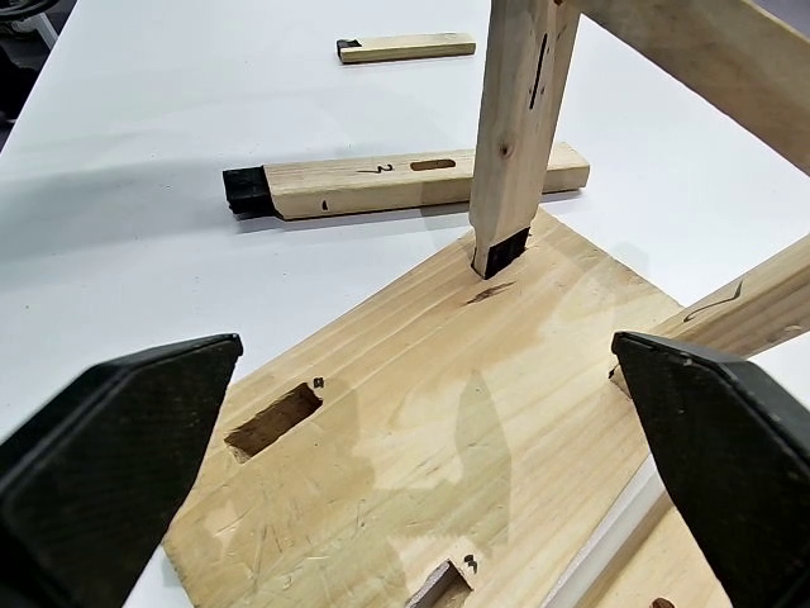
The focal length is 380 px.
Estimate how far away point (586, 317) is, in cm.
19.8
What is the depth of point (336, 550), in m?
0.132
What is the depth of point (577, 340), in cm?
19.0
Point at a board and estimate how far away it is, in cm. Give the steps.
Location: (506, 404)
Endpoints: (288, 351), (576, 553)
Size in the image = √((576 - 288)² + (553 - 351)²) = 352 px
Actual size ≈ 14.4 cm
Depth = focal length · actual size / size in the image = 380 · 14.4 / 352 = 15.5 cm
